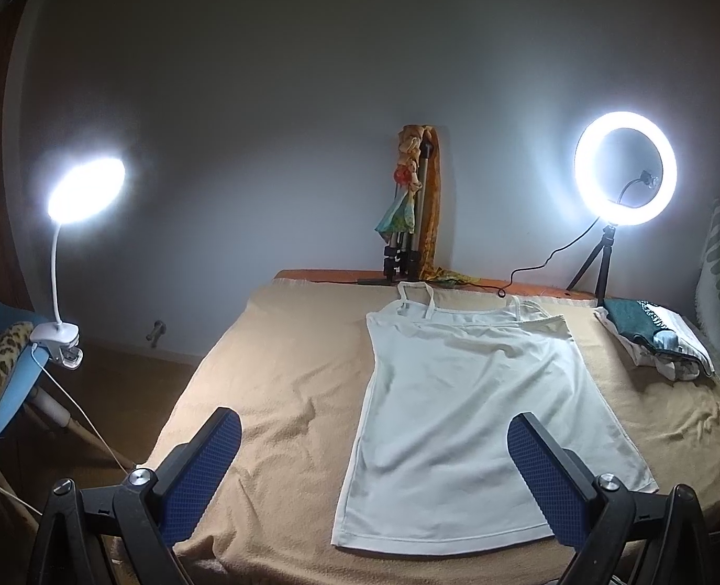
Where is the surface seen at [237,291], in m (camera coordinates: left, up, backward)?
(0.323, 0.005, -0.804)

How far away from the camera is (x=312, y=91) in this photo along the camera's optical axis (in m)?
0.58

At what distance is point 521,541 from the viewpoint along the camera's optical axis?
196mm

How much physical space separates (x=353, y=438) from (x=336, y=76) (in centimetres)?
65.3

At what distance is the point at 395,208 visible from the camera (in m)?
0.60

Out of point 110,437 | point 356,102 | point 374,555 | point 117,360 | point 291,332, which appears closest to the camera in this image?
point 374,555

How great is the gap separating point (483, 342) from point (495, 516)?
288mm

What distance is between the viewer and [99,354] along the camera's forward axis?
0.93 meters

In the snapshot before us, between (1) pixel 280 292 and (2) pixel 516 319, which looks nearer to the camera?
(2) pixel 516 319

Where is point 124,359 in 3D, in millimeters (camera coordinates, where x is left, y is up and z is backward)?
(871, -227, -928)

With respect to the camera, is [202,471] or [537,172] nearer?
[202,471]

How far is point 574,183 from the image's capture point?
1.925ft

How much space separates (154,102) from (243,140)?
31.1cm

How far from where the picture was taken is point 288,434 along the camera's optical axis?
32.0 cm

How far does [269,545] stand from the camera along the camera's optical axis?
8.07 inches

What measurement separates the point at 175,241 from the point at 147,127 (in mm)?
329

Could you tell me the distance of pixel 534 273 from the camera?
2.298ft

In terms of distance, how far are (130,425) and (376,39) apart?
1.16 m

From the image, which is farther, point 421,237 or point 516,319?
point 421,237

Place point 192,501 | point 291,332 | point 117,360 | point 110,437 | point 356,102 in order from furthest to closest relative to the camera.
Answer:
point 117,360 → point 110,437 → point 356,102 → point 291,332 → point 192,501

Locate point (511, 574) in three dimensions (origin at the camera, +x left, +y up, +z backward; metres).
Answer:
(-0.129, -0.240, -0.171)

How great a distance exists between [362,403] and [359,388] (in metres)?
0.03

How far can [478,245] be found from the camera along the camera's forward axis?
69.3 centimetres
